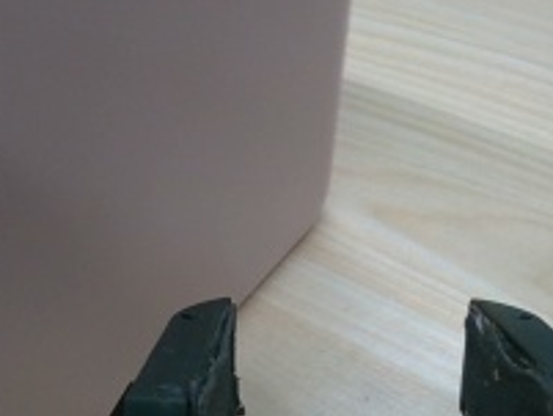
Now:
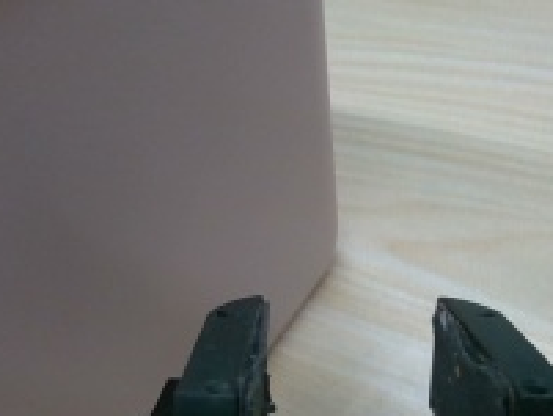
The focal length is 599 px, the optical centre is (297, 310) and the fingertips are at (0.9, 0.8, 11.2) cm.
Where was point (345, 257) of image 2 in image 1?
[330, 216]
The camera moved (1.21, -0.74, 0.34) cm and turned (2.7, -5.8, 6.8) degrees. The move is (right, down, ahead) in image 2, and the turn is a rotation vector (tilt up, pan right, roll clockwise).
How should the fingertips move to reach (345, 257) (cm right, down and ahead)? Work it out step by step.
In image 1: (330, 216)
Lens distortion: small
With the camera's turn undone = (330, 216) rotated by (-2.7, 5.8, -6.8) degrees = (381, 237)
Disparity in x = 381 - 345 = 36 px
Pixels from centre = 381 - 297 = 84 px
Depth = (focal length * move right - pixels from centre * move ahead) / disparity = (599 * 1.21 - 84 * 0.34) / 36 = (724.79 - 28.56) / 36 = 696.23 / 36 = 19.3 cm
Right of the camera = (x - centre x) * depth / focal length = (345 - 297) * 19.3 / 599 = 1.5 cm
Down from the camera = (y - centre y) * depth / focal length = (257 - 310) * 19.3 / 599 = -1.7 cm
From the fingertips = (right, down, depth) - fingertips = (1.5, -1.7, 19.3) - (0.9, 0.8, 11.2) = (0.6, -2.5, 8.1) cm
If I closed now, would that point be between the fingertips? no
